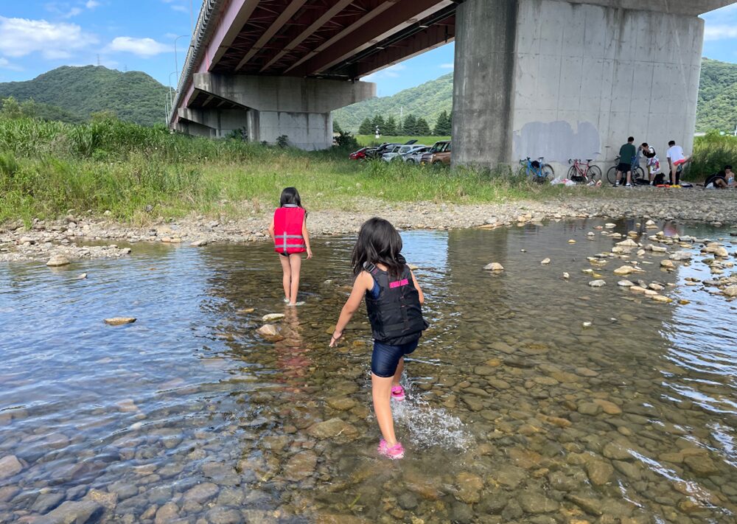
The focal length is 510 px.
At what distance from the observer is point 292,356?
449 centimetres

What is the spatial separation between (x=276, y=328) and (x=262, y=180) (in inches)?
437

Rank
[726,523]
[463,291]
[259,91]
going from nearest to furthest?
[726,523], [463,291], [259,91]

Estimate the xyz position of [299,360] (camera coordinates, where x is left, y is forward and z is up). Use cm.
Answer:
(59, 442, -84)

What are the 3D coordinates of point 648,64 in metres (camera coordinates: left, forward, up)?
(-10.45, 19.14, 7.36)

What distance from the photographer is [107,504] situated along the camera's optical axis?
257 centimetres

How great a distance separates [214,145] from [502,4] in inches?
565

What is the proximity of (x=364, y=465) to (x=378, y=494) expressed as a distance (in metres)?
0.27

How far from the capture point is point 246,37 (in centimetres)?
2730

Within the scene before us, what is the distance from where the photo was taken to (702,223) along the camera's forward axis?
12.3m

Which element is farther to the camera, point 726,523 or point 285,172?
point 285,172

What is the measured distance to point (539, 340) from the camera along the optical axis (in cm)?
484

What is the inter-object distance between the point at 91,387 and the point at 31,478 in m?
1.12

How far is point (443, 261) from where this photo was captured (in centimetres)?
817

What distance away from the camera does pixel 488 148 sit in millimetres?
18266

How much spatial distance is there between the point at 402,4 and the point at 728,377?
71.5 ft

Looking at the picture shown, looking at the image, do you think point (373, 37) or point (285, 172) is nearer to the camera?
point (285, 172)

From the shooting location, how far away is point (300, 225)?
5594mm

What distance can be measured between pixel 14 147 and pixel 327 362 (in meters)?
15.4

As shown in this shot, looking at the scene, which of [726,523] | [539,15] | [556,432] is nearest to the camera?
[726,523]

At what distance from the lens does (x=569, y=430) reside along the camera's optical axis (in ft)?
10.9

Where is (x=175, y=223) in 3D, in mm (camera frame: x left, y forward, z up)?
(4191, 11133, 830)

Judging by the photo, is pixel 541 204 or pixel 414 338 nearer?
pixel 414 338
